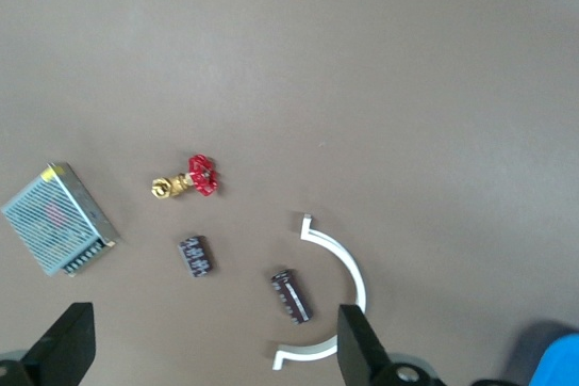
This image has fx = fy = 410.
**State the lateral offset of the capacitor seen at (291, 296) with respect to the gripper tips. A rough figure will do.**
right 0.07 m

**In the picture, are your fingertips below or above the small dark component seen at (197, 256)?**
below

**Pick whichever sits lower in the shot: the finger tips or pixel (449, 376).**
pixel (449, 376)

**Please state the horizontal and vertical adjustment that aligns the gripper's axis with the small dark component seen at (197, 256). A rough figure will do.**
left 0.05 m, down 0.08 m

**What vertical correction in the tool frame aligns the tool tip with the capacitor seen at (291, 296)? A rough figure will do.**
down 0.12 m

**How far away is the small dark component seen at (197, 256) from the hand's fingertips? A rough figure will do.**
about 0.36 m

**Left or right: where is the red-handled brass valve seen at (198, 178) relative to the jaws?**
left

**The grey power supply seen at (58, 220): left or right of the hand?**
left

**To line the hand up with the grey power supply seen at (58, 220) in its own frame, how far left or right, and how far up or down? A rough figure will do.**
left 0.23 m, down 0.04 m

